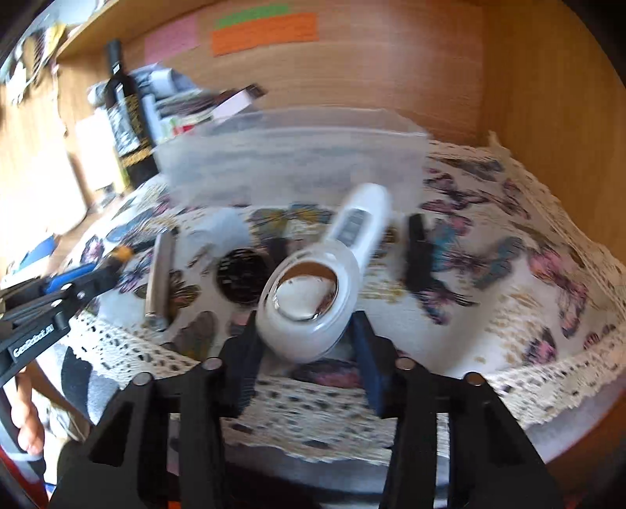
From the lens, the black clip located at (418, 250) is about 5.6 inches away.
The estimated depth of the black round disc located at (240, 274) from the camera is 5.3 inches.
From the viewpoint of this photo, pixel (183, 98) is 11.4 inches away.
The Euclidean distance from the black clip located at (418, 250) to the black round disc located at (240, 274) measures 4.3 inches.
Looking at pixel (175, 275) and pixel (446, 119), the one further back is pixel (446, 119).
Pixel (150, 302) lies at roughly 4.9 inches from the camera.
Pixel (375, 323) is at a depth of 4.9 inches.
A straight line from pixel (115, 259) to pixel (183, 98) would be 11.8 inches long.
